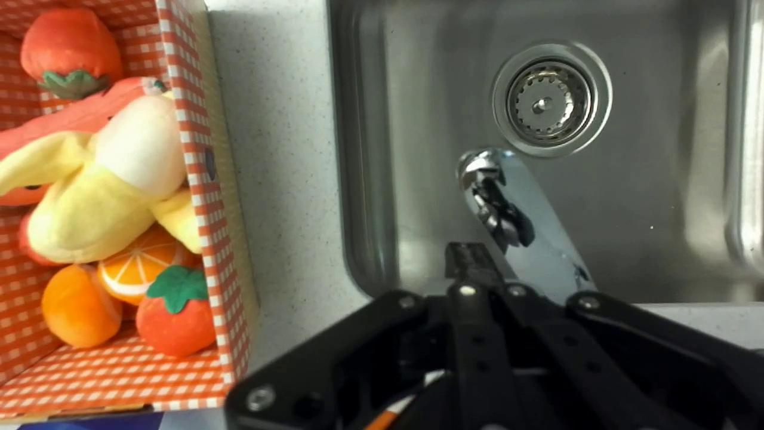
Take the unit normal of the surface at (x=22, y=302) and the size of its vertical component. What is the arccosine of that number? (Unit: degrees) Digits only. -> 77
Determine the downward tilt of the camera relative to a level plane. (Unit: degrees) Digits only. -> 80
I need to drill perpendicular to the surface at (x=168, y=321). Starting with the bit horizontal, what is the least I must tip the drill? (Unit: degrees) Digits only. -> 85
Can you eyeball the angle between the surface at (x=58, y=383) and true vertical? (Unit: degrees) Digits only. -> 12
